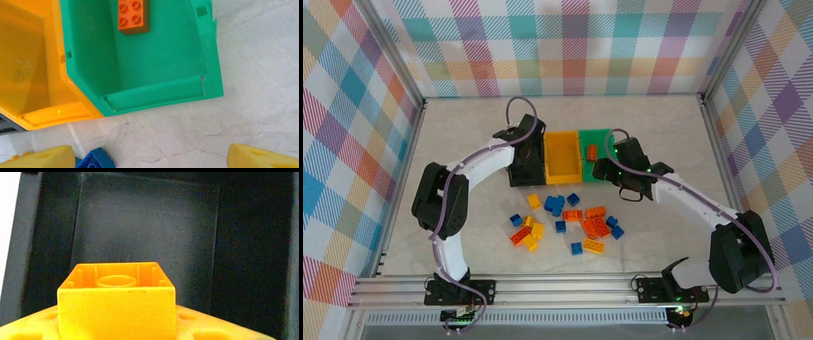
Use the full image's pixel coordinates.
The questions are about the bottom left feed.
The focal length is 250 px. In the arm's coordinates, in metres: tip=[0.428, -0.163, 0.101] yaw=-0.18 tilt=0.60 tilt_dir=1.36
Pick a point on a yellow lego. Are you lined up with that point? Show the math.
Yellow lego: at (116, 318)
Going straight down, the gripper lands at: (118, 317)
Error right in the picture ~ -0.002 m
Error up in the picture ~ 0.007 m
Picture right, in the arm's axes = (cos(yaw), sin(yaw)) = (cos(-0.18), sin(-0.18)) = (0.984, -0.179)
Picture up, in the arm's axes = (-sin(yaw), cos(yaw)) = (0.179, 0.984)
Move = error right * picture right + error up * picture up = -0.002 * (0.984, -0.179) + 0.007 * (0.179, 0.984) = (-0.001, 0.007) m
Goal = tip + move = (0.428, -0.163) + (-0.001, 0.007) = (0.427, -0.156) m
Length of the move = sqrt((-0.001)**2 + 0.007**2) = 0.007 m
Lined up (within 0.02 m)? 0.007 < 0.02, so yes
